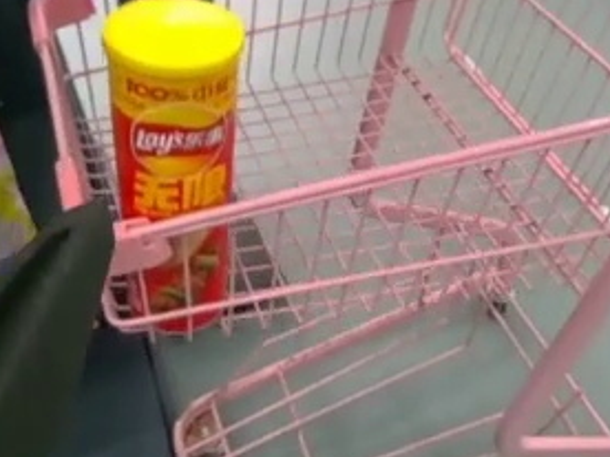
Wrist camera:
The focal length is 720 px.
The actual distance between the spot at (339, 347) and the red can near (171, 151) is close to 81.9 cm.
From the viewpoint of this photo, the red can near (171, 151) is 37.7 cm away.
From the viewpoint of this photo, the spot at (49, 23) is 59.2 cm away.
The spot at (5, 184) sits 65.4 cm from the camera.
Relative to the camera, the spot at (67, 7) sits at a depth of 60.0 cm.
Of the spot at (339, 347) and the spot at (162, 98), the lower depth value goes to the spot at (162, 98).
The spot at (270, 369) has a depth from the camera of 114.2 cm.
